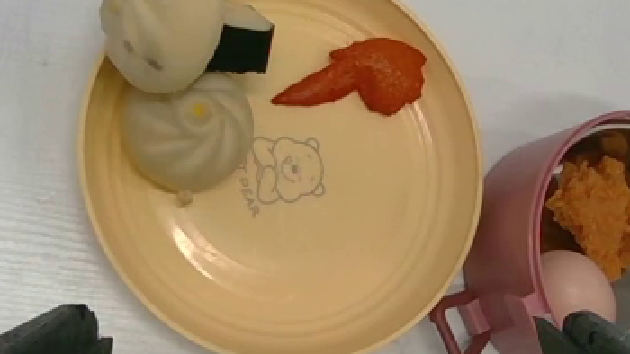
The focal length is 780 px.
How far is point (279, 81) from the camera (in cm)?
39.3
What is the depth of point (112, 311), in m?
0.356
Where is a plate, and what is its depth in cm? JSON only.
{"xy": [314, 318], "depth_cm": 38.4}
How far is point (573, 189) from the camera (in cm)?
41.8
